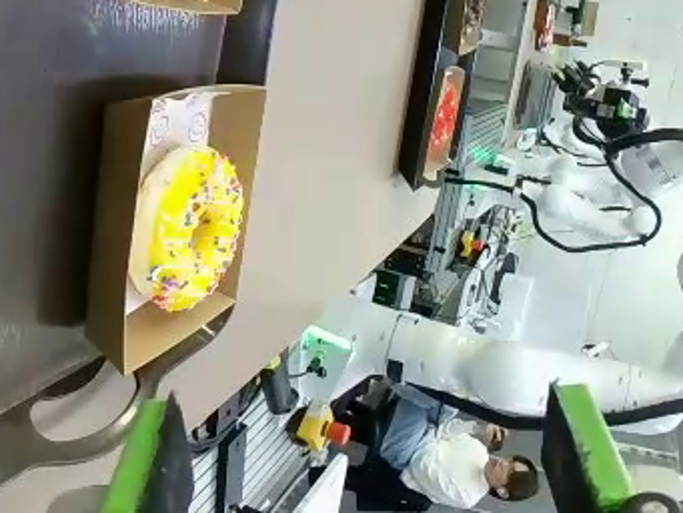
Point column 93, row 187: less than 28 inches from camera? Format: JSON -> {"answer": true}
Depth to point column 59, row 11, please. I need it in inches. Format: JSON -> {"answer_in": 11.3}
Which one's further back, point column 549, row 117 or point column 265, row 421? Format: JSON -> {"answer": "point column 549, row 117"}
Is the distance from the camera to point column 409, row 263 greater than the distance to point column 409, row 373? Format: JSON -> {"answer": true}
